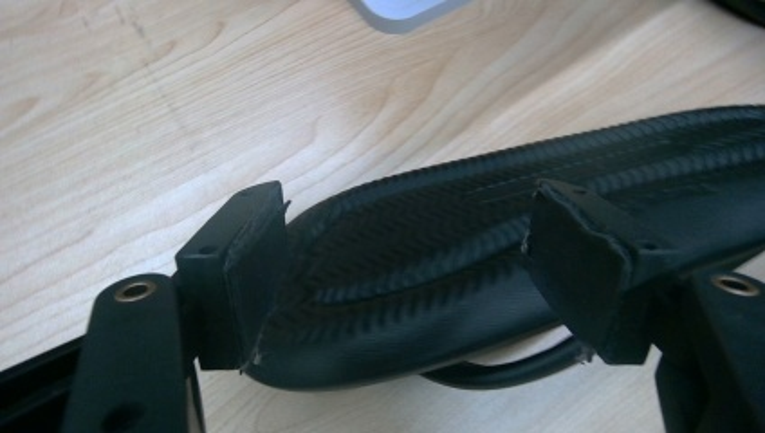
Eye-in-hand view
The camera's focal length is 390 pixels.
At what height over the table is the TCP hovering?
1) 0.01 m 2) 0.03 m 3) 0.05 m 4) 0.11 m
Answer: 4
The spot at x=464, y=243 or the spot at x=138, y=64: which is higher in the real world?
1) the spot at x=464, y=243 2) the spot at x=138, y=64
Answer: 1
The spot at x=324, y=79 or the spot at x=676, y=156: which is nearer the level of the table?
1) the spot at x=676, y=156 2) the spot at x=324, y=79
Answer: 2
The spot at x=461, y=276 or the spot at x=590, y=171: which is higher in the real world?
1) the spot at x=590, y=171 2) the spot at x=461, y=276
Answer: 2
